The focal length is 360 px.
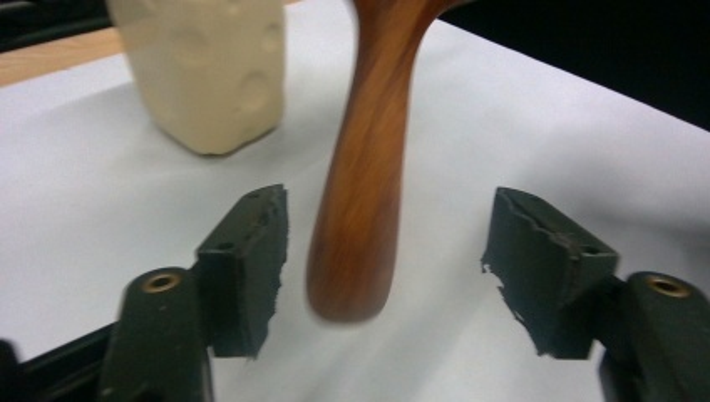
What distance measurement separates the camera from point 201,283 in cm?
7.0

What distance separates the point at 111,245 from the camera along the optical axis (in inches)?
8.02

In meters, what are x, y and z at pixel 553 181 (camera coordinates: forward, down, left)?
(0.294, -0.016, -0.161)

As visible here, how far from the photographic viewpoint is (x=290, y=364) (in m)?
0.175

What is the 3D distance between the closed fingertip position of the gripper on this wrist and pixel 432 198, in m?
0.157

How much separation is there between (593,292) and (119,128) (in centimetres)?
30.5

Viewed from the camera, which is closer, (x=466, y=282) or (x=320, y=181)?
(x=466, y=282)

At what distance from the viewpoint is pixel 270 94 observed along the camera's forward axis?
0.847 feet

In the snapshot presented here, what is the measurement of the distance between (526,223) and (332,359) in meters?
0.130

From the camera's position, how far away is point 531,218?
84mm

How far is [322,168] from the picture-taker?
268 mm

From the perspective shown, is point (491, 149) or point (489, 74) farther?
point (489, 74)

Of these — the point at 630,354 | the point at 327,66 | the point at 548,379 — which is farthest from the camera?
the point at 327,66

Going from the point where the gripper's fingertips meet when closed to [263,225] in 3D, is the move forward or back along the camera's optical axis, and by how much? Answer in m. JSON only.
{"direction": "back", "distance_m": 0.033}

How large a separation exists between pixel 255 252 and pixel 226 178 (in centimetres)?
19.0

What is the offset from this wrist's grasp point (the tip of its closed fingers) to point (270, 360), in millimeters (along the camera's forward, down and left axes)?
(61, 69, 50)

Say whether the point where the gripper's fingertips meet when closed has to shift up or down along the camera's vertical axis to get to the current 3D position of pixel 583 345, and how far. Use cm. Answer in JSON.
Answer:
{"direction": "down", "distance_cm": 2.4}

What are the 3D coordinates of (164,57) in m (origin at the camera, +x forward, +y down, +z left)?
(0.206, -0.082, 0.108)

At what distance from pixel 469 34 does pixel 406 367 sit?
43.8 cm

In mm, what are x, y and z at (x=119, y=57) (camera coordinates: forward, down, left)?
(330, -131, 215)

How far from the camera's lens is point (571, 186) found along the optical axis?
11.53 inches

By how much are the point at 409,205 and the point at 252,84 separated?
0.133 meters

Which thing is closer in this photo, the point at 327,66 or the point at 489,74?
the point at 327,66

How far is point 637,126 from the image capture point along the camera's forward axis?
373 millimetres

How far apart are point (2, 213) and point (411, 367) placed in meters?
0.245

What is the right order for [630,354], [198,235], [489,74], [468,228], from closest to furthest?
1. [630,354]
2. [198,235]
3. [468,228]
4. [489,74]

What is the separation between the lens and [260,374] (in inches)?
6.68
